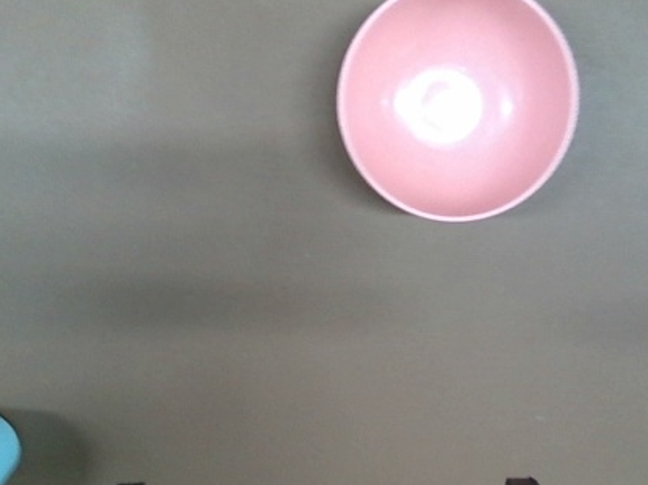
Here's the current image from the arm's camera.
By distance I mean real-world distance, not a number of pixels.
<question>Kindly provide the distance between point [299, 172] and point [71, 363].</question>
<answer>21.6 centimeters</answer>
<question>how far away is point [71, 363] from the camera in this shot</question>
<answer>44.5 centimeters</answer>
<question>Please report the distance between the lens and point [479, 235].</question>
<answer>40.5 centimeters</answer>
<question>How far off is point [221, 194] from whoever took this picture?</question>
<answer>41.5 centimeters</answer>
